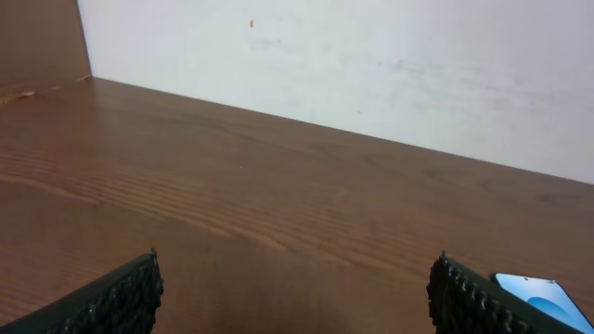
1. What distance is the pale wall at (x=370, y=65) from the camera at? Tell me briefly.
55.1 centimeters.
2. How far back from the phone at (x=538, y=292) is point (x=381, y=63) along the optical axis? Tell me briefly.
About 23.1 centimeters further away.
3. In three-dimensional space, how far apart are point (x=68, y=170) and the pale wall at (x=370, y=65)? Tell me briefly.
I'd say 49.6 centimeters.
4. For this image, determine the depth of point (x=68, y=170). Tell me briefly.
Roughly 38.1 centimeters from the viewpoint.
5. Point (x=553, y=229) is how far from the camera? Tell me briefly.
Roughly 43.5 centimeters from the viewpoint.
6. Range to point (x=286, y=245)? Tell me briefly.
33.0 centimeters or so.
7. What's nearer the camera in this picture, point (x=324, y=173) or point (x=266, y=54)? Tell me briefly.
Point (x=324, y=173) is nearer the lens.
